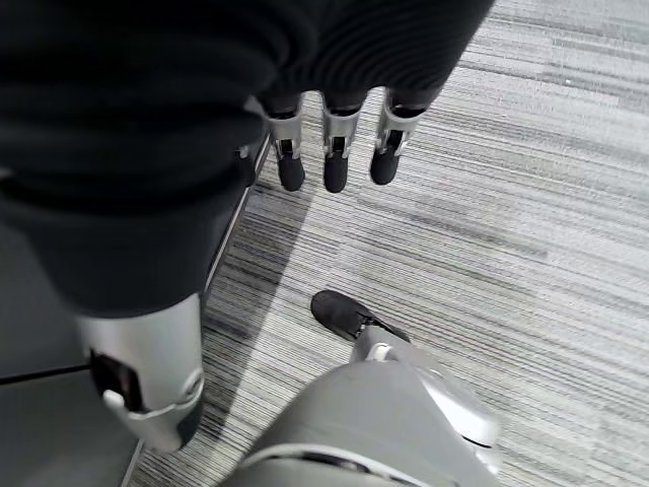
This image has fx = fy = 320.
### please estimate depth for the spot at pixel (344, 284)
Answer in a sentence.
The spot at pixel (344, 284) appears at a camera distance of 55.5 centimetres.

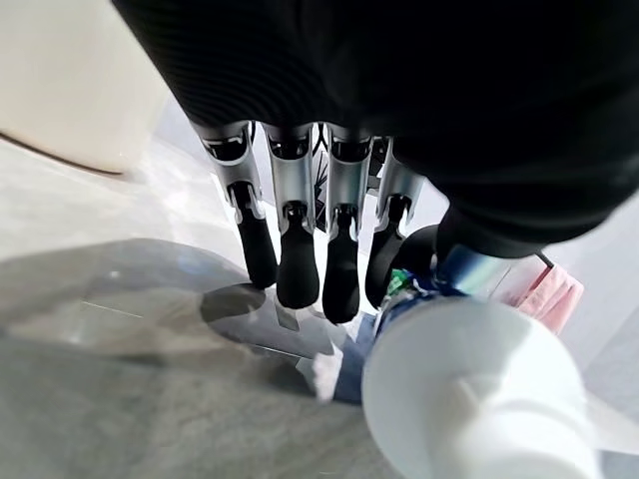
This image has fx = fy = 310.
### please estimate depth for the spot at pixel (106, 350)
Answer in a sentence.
The spot at pixel (106, 350) appears at a camera distance of 7.8 centimetres.

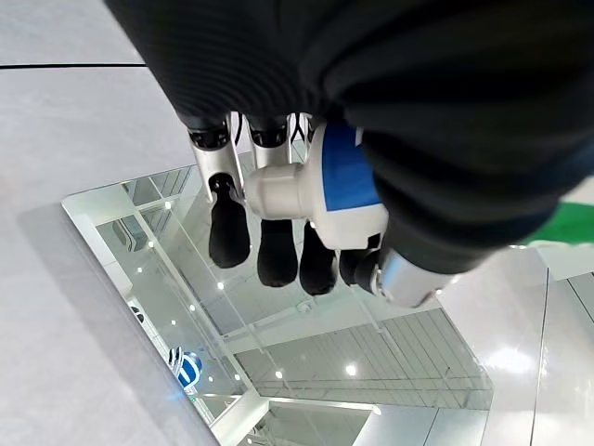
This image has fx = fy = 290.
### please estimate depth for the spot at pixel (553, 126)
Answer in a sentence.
The spot at pixel (553, 126) appears at a camera distance of 4.3 centimetres.

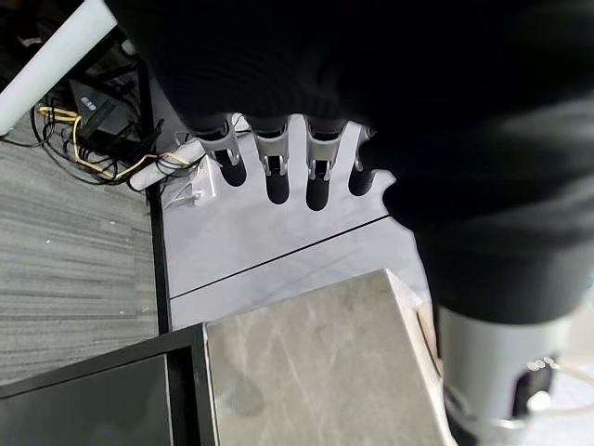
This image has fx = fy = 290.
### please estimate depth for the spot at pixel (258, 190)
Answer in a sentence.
The spot at pixel (258, 190) appears at a camera distance of 78.4 centimetres.

